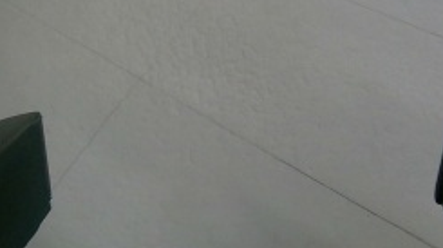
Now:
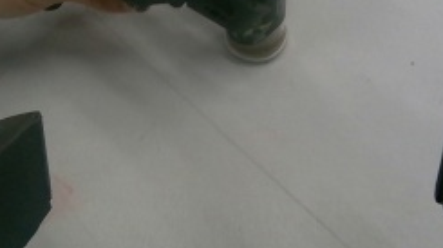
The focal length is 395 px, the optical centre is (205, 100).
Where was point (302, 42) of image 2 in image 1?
out of view
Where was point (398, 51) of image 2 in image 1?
out of view
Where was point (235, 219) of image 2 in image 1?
out of view
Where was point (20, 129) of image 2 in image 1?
on the gripper
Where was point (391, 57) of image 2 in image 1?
out of view
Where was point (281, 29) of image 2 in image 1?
out of view
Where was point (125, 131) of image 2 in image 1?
out of view
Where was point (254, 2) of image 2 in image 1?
out of view
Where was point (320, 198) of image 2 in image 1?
out of view
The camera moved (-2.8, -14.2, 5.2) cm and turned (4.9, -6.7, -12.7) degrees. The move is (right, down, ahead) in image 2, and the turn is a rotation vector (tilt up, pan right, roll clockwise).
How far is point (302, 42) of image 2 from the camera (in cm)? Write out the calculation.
Match in image 1: out of view, so can't triangulate
Depth ≈ 26.0 cm
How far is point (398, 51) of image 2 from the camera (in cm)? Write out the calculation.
Match in image 1: out of view, so can't triangulate
Depth ≈ 24.7 cm
